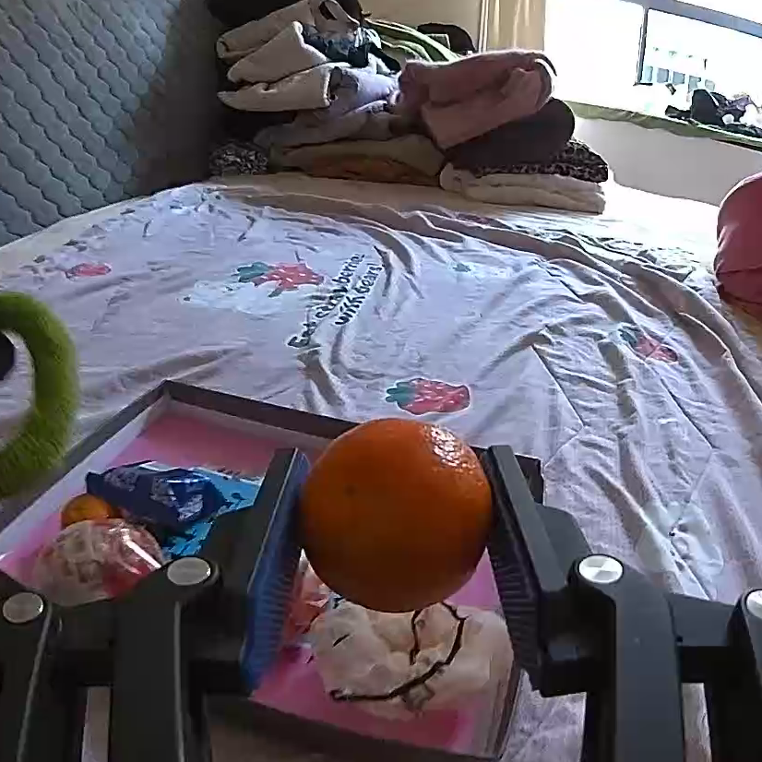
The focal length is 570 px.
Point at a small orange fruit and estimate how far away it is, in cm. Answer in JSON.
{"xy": [394, 502], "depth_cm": 9.1}
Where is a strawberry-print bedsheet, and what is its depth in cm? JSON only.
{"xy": [584, 343], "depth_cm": 58.6}
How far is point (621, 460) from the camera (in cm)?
41.4
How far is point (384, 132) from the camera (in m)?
1.329
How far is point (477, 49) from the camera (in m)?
2.524
